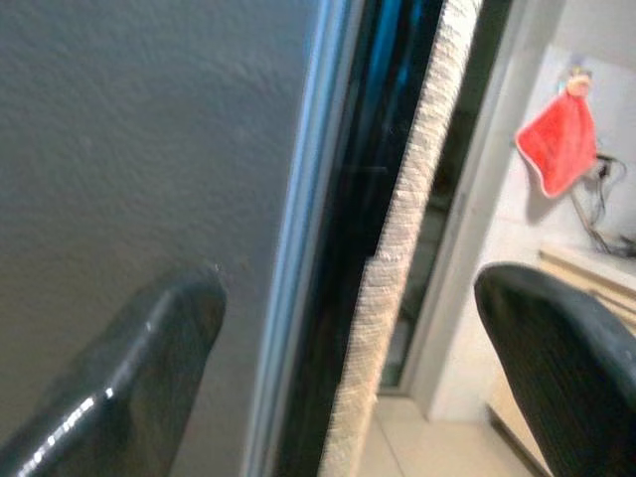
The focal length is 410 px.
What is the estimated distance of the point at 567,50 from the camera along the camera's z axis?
40.67 inches

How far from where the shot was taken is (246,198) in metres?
0.10

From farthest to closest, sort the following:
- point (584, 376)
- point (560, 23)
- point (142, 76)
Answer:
point (560, 23) → point (142, 76) → point (584, 376)

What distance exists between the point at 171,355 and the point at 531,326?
6.4 centimetres

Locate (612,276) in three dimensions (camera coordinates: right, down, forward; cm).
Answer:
(73.0, 9.4, 99.9)

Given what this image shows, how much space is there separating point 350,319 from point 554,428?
60 mm

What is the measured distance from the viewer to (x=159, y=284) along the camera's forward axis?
6.9 cm

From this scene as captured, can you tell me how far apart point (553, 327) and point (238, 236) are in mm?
70

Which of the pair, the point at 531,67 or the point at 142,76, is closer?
the point at 142,76

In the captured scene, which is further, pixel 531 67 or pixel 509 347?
pixel 531 67

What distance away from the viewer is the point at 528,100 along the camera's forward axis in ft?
3.54

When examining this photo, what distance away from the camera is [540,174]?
108.6cm

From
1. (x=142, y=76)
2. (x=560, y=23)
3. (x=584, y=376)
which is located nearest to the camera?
(x=584, y=376)

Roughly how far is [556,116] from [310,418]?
117.7 cm

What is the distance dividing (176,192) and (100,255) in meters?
0.02

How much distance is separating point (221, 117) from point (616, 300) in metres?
1.18

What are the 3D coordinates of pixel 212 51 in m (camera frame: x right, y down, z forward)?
(-0.023, -0.040, 0.085)

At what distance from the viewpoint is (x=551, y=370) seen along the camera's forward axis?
68 mm

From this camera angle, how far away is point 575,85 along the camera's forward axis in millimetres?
1039

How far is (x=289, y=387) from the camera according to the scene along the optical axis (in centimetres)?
12.5

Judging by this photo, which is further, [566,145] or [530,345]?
[566,145]

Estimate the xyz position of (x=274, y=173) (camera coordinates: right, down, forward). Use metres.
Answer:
(-0.011, -0.016, 0.097)

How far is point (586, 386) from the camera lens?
60mm
